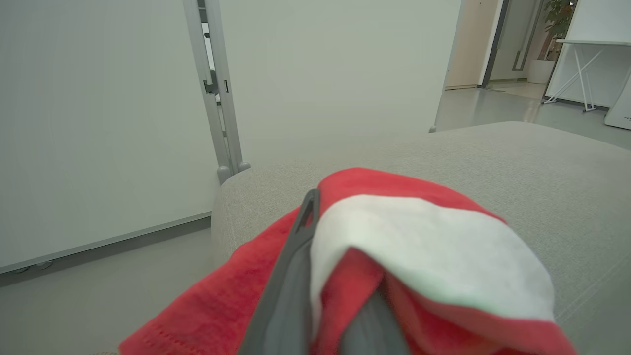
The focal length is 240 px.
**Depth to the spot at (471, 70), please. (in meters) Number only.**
3.184

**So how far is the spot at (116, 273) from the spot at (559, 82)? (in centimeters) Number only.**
412.0

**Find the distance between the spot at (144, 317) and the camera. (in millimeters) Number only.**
564

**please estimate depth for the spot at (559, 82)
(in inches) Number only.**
103.8

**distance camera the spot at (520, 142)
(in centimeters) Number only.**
62.2

